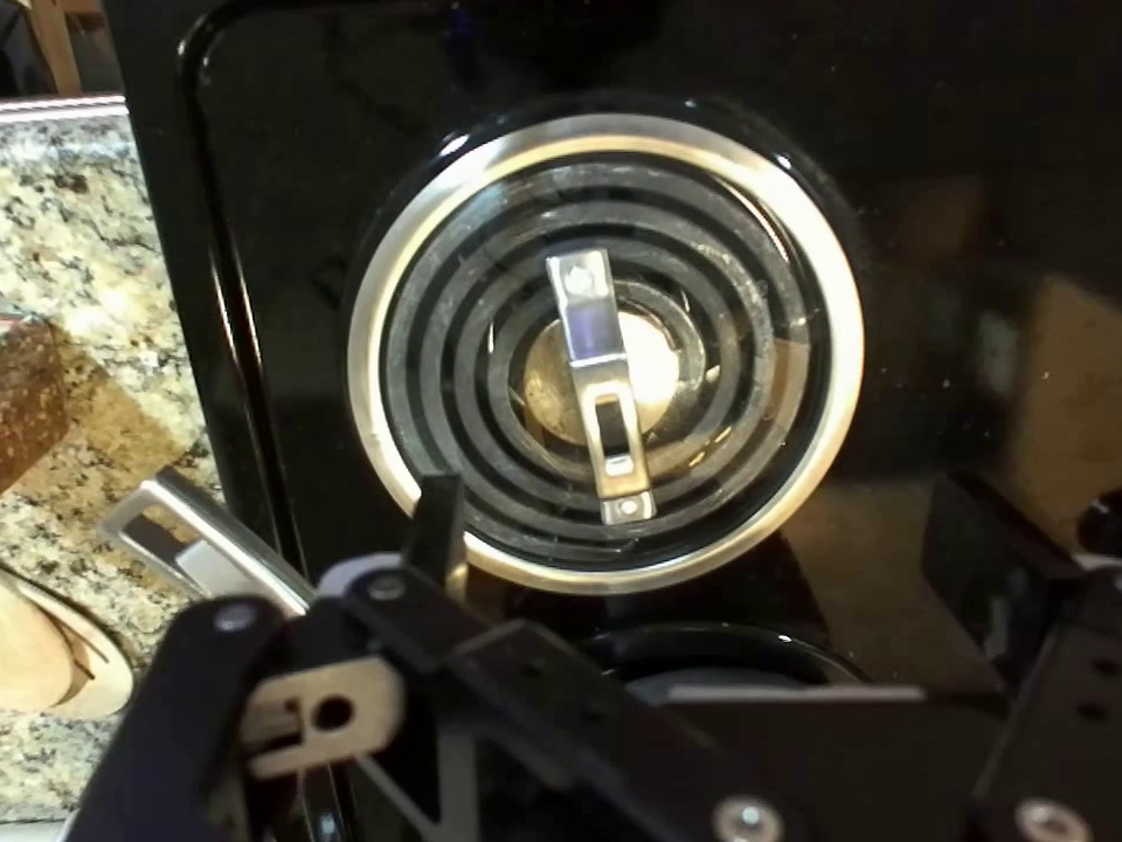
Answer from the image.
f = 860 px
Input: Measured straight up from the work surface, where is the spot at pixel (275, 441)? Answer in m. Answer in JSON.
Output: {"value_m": 0.056}
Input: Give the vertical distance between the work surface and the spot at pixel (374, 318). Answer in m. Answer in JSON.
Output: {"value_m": 0.068}
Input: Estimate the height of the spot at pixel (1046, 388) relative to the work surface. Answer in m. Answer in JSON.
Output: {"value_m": 0.053}
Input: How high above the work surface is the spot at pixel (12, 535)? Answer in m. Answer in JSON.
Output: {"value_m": 0.000}
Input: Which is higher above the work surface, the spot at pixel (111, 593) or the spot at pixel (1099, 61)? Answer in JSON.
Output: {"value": "spot at pixel (1099, 61)"}
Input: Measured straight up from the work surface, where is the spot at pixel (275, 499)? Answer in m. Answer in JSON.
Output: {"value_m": 0.060}
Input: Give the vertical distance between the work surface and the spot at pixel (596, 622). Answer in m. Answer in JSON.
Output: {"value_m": 0.052}
